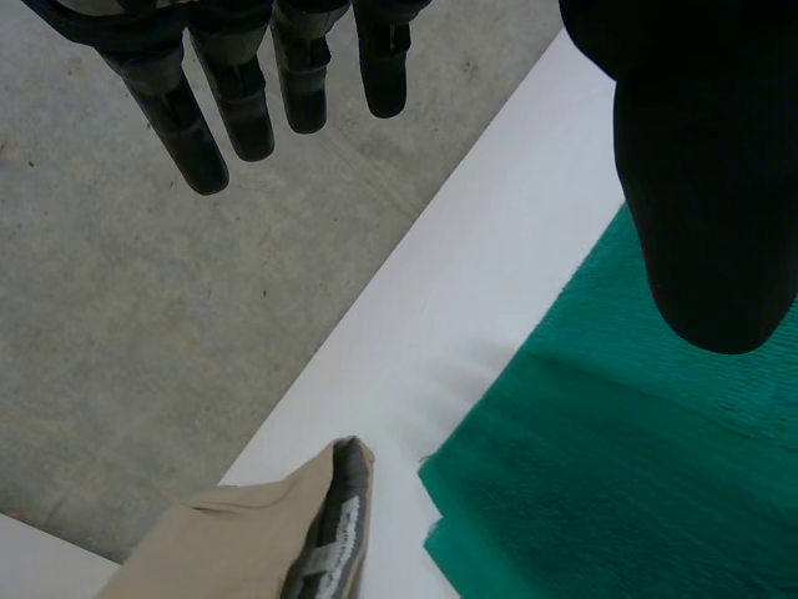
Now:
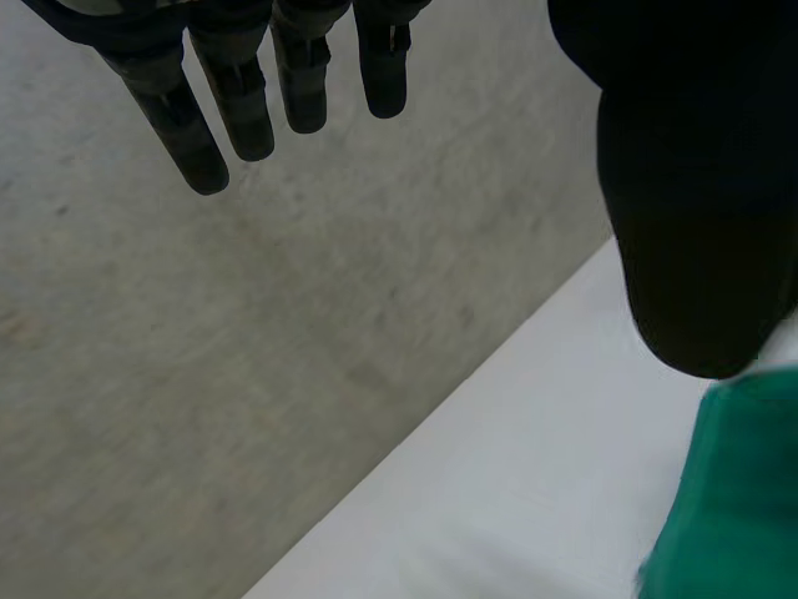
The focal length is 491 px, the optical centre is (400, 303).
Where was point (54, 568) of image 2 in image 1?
[133, 364]
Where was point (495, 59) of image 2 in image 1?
out of view
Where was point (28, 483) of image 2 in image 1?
[80, 296]
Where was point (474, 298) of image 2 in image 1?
[476, 47]
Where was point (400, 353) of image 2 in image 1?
[408, 118]
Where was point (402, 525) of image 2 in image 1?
[444, 261]
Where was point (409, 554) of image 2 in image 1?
[458, 275]
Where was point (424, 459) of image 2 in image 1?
[453, 210]
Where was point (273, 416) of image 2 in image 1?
[294, 200]
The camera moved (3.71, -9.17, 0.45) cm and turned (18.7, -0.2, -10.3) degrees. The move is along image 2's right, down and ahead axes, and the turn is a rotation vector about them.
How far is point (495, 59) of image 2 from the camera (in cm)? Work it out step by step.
Same point in image 1: out of view, so can't triangulate
Estimated depth ≈ 83.2 cm
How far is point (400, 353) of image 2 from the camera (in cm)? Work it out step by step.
Same point in image 1: (408, 118)
Lens distortion: small
With the camera's turn undone = (408, 118) rotated by (-18.7, 0.2, 10.3) degrees = (426, 290)
Shift in y = 290 - 353 = -63 px
Pixels from centre = 290 - 303 = -13 px
Depth = (focal length * move down - pixels from centre * move ahead) / shift = (491 * (-9.17) - (-13) * 0.45) / (-63) = (-4502.47 - (-5.85)) / (-63) = -4496.62 / (-63) = 71.4 cm
